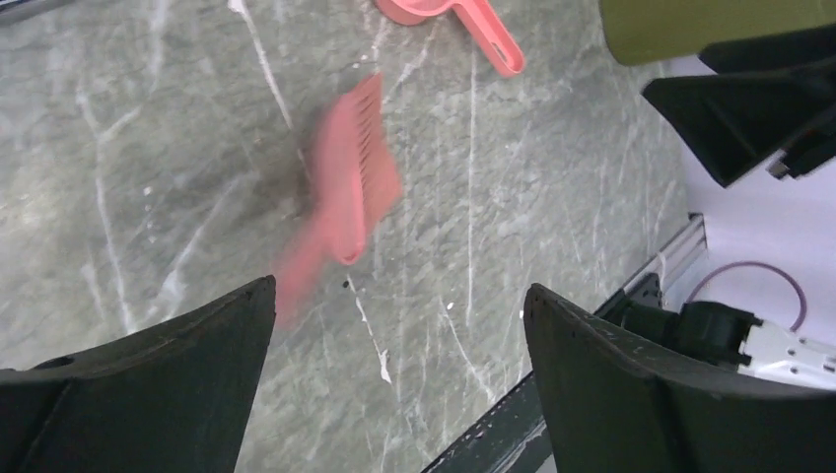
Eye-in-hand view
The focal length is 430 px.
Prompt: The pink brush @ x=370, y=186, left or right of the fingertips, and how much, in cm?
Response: 3.2 cm left or so.

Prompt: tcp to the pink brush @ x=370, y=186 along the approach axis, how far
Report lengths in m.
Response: 0.162 m or so.

